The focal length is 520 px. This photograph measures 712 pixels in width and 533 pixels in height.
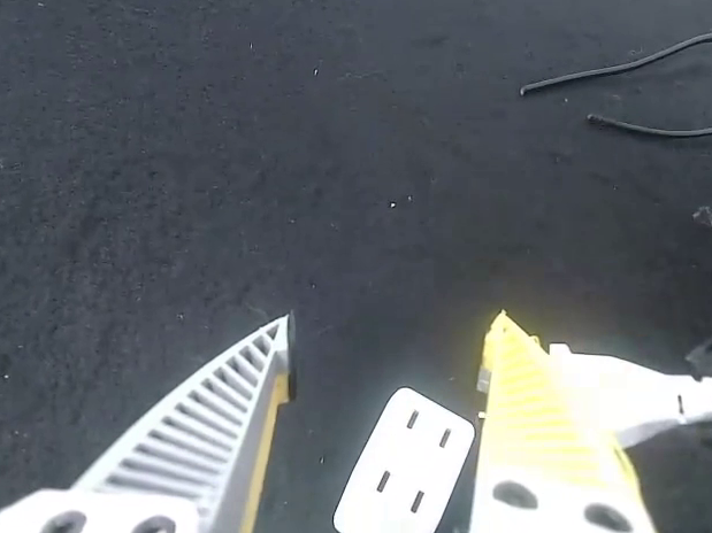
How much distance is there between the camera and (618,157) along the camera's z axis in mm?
261

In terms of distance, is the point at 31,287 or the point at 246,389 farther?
the point at 31,287

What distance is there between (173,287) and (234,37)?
0.149 meters

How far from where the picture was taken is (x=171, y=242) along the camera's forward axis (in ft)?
0.696

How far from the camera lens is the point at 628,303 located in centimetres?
22.2

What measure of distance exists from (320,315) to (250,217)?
54 mm

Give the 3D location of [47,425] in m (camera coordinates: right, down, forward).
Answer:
(-0.103, 0.053, 0.174)

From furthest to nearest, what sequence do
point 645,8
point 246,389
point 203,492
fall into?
point 645,8
point 246,389
point 203,492

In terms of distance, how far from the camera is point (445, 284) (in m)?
0.217

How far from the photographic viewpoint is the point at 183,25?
0.276m

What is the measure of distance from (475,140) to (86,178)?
0.179m

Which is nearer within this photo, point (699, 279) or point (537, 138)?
point (699, 279)

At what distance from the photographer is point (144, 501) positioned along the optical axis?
0.071 meters

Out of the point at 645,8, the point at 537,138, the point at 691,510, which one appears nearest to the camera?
the point at 691,510

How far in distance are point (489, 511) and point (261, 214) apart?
0.173m

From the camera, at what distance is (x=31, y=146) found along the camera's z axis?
0.228m

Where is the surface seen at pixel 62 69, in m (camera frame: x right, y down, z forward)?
(-0.143, -0.096, 0.252)

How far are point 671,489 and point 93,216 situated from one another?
0.242m

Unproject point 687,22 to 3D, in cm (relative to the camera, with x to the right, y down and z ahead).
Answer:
(20.3, -15.0, 32.1)

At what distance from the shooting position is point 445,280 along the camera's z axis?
21.8 cm

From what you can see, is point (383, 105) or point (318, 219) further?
point (383, 105)

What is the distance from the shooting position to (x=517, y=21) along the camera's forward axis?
30.5 cm

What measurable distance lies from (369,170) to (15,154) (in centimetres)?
15.6
